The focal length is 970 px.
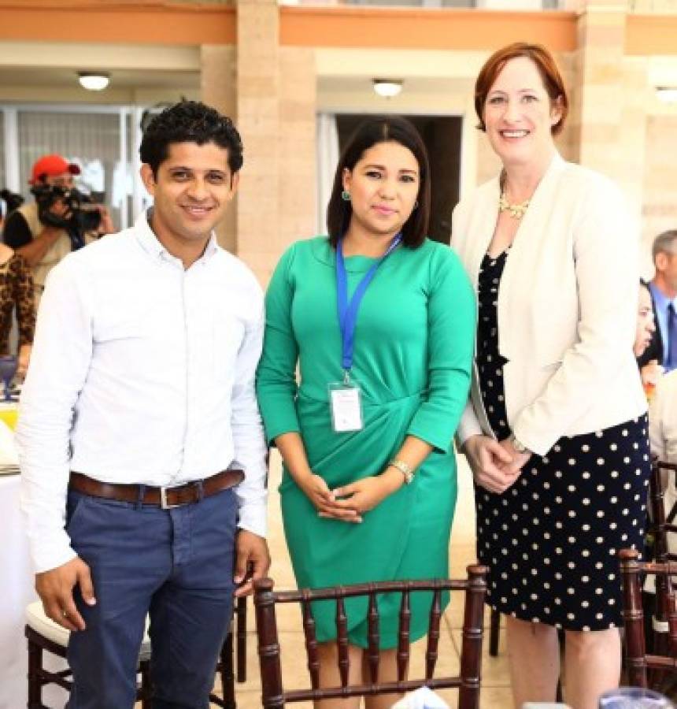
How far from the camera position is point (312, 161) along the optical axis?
8766 mm

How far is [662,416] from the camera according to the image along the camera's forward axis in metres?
3.12

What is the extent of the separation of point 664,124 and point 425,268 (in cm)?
979

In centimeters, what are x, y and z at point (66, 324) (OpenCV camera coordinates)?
(-48, -5, 174)

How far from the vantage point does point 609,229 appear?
2.14 m

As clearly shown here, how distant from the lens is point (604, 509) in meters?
2.24

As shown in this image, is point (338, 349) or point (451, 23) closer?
point (338, 349)

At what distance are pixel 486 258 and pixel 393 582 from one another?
91 centimetres

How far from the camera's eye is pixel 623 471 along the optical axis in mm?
2227

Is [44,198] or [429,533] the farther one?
[44,198]

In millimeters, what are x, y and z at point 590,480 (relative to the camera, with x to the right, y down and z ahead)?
(578, 287, 2230)

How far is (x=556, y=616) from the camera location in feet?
7.57

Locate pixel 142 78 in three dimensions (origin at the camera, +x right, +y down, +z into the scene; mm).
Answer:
(-2049, -2890, 10203)

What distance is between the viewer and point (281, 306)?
220 cm

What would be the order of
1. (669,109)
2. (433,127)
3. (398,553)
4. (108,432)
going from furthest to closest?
(433,127) → (669,109) → (398,553) → (108,432)

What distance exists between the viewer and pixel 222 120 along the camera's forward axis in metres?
1.85

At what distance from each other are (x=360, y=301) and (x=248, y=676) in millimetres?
1783

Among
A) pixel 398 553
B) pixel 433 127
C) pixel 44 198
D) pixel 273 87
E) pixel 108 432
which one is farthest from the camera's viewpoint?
pixel 433 127

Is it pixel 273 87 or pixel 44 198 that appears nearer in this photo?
pixel 44 198

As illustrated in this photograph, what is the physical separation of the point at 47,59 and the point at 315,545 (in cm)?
767

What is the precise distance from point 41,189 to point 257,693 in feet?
11.1

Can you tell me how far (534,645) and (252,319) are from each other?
44.8 inches

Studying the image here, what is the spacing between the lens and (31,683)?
7.95ft
